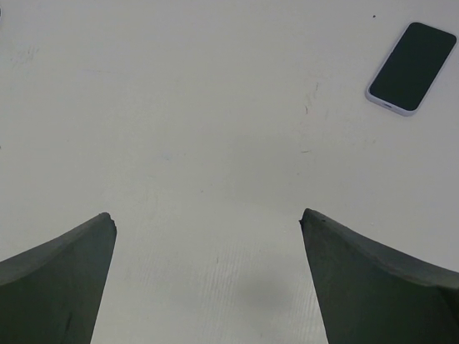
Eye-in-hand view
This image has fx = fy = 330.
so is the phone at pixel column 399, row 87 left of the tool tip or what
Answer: no
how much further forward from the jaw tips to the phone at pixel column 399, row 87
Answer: ~12in
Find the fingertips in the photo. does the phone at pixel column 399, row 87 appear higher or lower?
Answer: higher
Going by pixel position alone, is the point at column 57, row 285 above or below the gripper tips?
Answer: below
